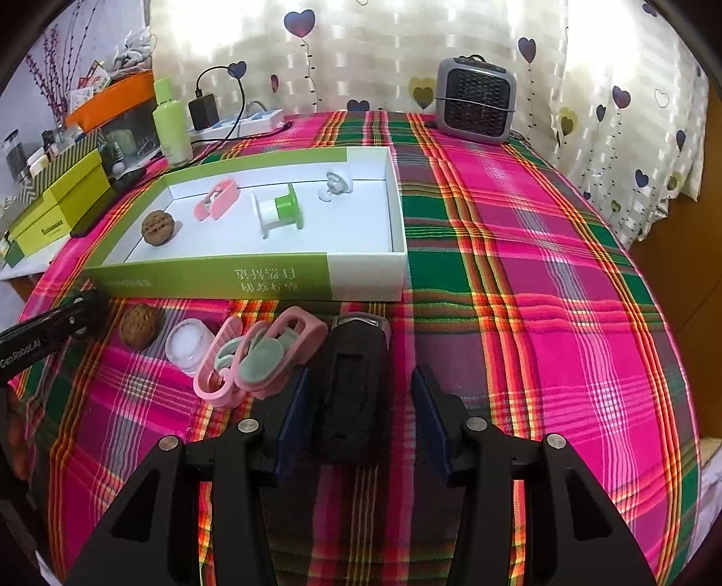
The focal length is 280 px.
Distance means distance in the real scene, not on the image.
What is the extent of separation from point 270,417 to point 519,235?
0.698 ft

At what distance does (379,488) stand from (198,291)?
0.474 ft

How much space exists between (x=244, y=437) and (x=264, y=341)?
0.053 meters

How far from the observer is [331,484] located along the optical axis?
9.5 cm

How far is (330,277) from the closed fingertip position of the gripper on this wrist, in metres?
0.052

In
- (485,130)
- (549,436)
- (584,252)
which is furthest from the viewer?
(485,130)

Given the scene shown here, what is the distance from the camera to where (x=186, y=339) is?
119 mm

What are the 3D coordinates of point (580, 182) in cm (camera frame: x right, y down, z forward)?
(55.2, -30.0, 48.0)

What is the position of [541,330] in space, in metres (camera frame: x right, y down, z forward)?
(0.106, 0.016, 0.137)

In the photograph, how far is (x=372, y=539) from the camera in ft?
0.262

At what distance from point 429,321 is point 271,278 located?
8.6 cm

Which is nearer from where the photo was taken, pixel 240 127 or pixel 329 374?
pixel 329 374

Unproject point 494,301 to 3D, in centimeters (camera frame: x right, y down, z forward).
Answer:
(8.0, 0.0, 15.1)

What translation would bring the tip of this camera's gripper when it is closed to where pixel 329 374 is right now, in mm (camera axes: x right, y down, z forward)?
(-13, -7, -19)

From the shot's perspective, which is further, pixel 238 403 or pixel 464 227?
pixel 464 227

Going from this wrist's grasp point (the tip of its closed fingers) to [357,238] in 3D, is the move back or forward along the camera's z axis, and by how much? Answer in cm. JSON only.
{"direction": "forward", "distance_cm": 5.7}

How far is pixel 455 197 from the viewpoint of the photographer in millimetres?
223

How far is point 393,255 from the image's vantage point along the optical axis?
0.413 feet

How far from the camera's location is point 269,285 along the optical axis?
0.143 m

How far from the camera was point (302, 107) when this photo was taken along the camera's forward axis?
464 millimetres

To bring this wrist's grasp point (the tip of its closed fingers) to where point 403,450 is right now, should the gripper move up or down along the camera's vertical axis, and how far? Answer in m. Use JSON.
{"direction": "down", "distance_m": 0.026}

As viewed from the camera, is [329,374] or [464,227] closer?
[329,374]

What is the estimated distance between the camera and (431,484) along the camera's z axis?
0.094 metres

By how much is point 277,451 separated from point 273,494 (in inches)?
1.78

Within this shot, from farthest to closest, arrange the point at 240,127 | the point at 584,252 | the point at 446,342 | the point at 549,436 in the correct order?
1. the point at 240,127
2. the point at 584,252
3. the point at 446,342
4. the point at 549,436

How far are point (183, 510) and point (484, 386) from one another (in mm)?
130

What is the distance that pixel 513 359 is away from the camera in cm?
12.7
